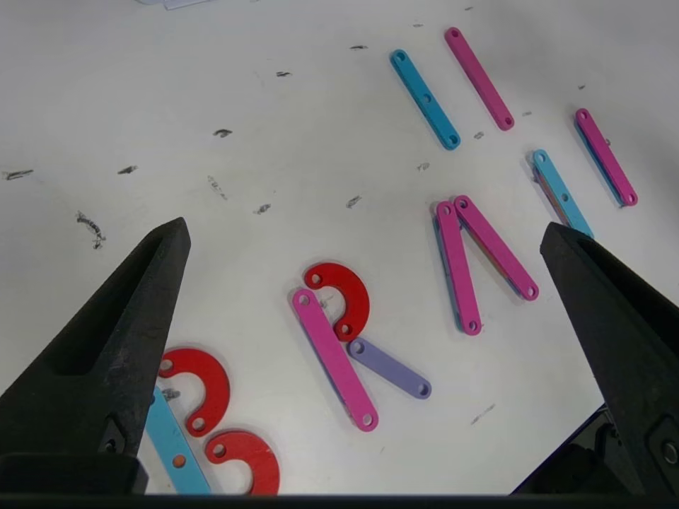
Seen from the camera, of the spot at (508, 305) and the spot at (404, 447) the further one is the spot at (508, 305).
The distance between the lens and the spot at (388, 487) is 0.39 m.
Looking at the spot at (244, 488) and the spot at (259, 32), what sits nearer the lens is the spot at (244, 488).
The depth of the spot at (404, 434) is 0.40 m.
The depth of the spot at (385, 331) is 0.41 m.
distance from the spot at (388, 487) to the spot at (508, 305) is roughly 0.21 m
